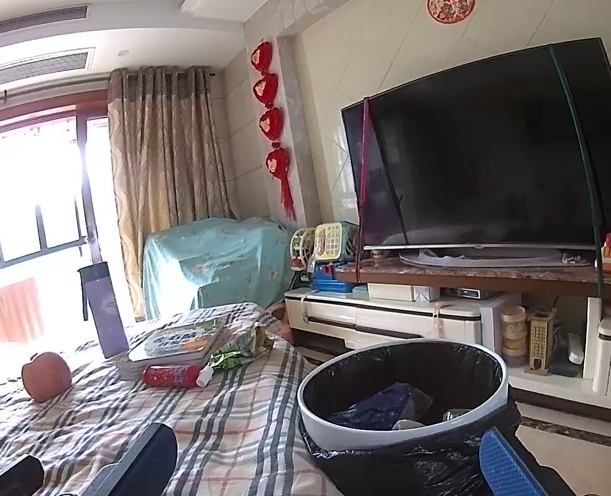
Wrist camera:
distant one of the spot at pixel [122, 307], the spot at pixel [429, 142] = the spot at pixel [122, 307]
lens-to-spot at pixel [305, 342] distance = 1.98 m
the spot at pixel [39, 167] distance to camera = 2.91 m
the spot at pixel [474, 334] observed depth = 1.10 m
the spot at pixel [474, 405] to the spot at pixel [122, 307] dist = 2.73 m
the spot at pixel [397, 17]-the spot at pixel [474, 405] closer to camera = the spot at pixel [474, 405]
